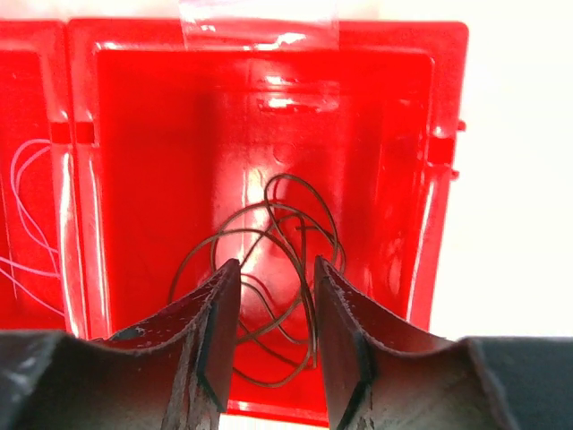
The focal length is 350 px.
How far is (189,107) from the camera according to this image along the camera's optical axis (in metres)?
0.162

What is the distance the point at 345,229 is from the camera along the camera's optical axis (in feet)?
0.605

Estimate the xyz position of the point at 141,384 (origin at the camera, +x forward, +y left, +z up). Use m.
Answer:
(0.049, 0.020, -0.023)

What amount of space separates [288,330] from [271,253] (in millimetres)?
46

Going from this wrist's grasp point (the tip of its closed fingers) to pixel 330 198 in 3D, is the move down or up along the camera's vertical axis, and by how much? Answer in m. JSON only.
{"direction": "up", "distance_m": 0.030}

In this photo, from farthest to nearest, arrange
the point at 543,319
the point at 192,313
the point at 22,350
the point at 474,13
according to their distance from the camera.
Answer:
1. the point at 543,319
2. the point at 474,13
3. the point at 192,313
4. the point at 22,350

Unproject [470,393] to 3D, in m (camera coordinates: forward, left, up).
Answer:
(0.035, -0.018, -0.018)

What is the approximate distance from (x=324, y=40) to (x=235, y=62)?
1.31 inches

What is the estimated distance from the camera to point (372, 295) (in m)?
0.171

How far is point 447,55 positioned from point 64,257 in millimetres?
138

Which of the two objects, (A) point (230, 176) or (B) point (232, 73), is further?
(A) point (230, 176)

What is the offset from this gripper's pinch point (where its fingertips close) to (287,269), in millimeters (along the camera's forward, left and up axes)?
(44, -4, -8)

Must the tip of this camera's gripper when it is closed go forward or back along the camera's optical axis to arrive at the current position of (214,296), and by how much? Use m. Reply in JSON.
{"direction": "back", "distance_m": 0.050}

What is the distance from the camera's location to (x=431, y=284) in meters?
0.110

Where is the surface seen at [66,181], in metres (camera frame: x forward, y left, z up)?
(0.116, 0.073, 0.012)

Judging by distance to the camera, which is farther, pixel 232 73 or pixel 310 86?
pixel 310 86

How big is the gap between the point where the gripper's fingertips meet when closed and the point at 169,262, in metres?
0.050

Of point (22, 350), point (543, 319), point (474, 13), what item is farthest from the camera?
point (543, 319)

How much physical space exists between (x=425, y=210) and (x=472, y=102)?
0.095 m

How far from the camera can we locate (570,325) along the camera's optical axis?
0.184 meters

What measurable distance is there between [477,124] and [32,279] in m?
0.267

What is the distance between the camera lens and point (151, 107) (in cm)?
13.5

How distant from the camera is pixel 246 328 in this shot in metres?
0.202

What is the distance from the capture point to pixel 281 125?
17.8 cm

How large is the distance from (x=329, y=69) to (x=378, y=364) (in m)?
0.100

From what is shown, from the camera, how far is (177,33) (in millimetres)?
103
